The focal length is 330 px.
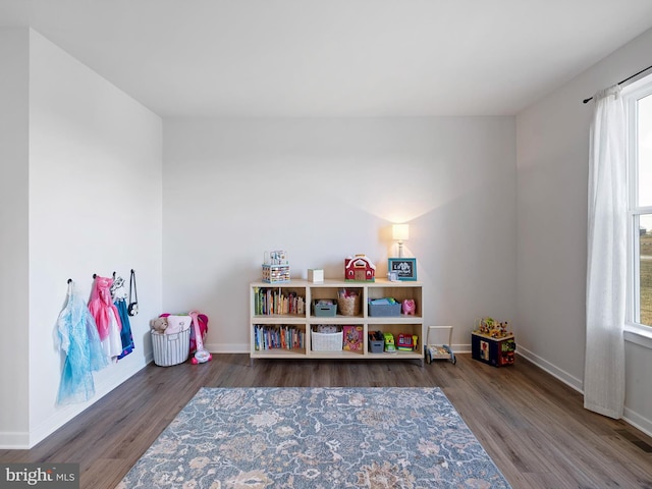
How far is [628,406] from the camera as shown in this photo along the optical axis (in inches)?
90.0

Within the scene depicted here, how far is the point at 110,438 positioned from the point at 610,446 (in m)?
3.18

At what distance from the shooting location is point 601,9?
6.33ft

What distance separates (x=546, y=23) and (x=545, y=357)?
2831mm

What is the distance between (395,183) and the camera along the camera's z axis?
3.71m

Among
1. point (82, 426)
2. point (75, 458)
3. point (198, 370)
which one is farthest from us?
point (198, 370)

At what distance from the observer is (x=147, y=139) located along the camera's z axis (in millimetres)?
3438

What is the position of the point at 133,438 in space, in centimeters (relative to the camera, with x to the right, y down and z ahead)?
(-126, 127, 214)

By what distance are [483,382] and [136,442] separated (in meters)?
2.77

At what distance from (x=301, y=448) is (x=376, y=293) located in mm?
1944

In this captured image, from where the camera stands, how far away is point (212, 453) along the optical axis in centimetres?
197

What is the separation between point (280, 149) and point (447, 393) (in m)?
2.95

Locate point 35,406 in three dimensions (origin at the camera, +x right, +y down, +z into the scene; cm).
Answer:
(-188, 105, 211)

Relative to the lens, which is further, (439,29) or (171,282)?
(171,282)

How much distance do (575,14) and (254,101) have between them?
8.38 ft

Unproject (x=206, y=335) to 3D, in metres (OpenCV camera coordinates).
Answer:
(-1.36, 1.04, 3.71)

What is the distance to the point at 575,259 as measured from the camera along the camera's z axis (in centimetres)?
281

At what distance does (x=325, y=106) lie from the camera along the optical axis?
336 cm

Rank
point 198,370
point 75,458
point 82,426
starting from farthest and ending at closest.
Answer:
point 198,370 → point 82,426 → point 75,458

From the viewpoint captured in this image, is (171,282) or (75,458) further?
(171,282)

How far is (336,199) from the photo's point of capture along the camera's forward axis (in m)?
3.70

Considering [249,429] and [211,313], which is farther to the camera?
[211,313]

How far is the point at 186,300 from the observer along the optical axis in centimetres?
371
